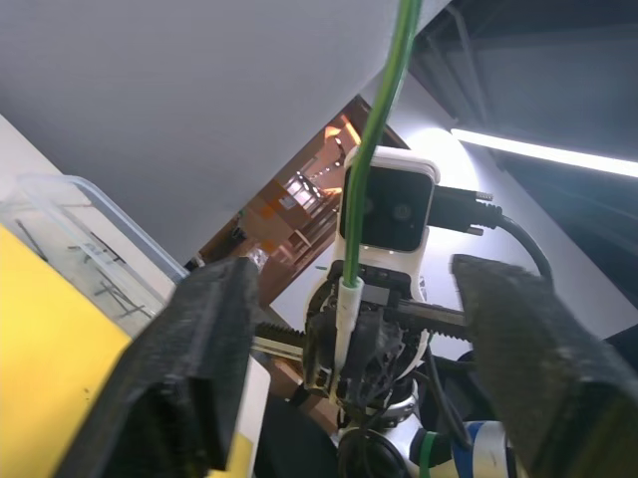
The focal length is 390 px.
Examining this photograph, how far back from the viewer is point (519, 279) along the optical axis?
0.08 m

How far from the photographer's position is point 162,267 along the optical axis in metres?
0.54

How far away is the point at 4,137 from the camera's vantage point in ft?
1.81

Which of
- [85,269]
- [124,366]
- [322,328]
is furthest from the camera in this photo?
[85,269]

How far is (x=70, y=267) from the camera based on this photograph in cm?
40.2

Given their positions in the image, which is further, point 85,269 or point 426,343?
point 85,269

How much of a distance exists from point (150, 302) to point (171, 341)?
0.44m

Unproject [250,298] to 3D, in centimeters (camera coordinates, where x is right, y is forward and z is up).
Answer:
(-1.6, 8.7, -1.3)

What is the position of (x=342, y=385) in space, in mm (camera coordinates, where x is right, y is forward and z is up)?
(8, 143, -54)

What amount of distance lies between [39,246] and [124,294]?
0.317 feet

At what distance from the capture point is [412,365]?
18.5cm

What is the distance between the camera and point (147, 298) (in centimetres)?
46.5

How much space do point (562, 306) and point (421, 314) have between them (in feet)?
0.33

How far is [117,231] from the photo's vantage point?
538 millimetres

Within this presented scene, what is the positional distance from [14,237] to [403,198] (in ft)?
1.22

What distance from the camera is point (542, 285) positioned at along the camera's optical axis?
7.7cm

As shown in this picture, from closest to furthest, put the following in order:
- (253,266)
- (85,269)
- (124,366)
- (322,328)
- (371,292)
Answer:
(124,366) → (253,266) → (322,328) → (371,292) → (85,269)

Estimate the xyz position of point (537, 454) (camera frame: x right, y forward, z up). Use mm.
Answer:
(37, 67, -37)

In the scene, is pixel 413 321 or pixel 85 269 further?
pixel 85 269

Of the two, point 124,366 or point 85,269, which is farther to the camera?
point 85,269

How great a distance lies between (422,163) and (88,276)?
1.258 feet

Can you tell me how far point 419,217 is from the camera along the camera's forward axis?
0.18 metres

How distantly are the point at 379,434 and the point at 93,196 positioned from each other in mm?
469
